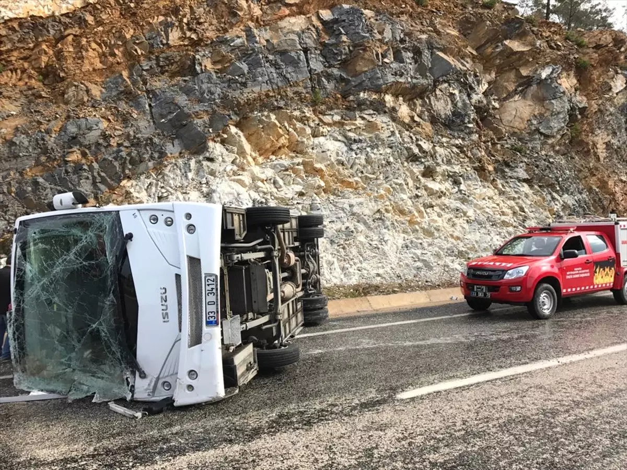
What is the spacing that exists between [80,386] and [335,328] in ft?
15.2

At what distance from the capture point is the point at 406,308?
34.7 ft

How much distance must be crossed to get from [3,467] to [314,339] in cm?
447

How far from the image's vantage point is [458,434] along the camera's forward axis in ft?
12.4

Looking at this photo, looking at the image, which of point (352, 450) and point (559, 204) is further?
point (559, 204)

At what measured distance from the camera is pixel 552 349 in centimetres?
643

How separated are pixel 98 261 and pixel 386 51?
1468 centimetres

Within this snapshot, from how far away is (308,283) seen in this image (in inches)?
295

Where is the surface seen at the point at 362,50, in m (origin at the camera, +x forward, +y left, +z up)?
(15.95, -1.68, 6.36)

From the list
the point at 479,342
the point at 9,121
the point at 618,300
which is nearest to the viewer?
the point at 479,342

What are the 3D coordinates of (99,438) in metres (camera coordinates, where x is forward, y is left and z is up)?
(3.85, 1.78, -1.69)

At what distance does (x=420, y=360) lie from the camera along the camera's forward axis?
591 cm

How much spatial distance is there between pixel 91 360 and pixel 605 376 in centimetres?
545

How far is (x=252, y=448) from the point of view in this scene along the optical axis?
11.7 feet

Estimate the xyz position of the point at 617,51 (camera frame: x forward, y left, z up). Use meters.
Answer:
(21.03, -13.82, 8.31)

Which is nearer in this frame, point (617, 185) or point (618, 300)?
point (618, 300)

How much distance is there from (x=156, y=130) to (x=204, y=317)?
35.8 ft

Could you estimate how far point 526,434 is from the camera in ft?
12.4

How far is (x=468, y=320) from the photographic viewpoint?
8766 millimetres

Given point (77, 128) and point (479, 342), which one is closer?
point (479, 342)

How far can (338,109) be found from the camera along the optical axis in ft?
50.6

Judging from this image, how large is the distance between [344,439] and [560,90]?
1992 cm

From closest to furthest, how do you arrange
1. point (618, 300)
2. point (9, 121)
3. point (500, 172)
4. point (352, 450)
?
point (352, 450) → point (618, 300) → point (9, 121) → point (500, 172)
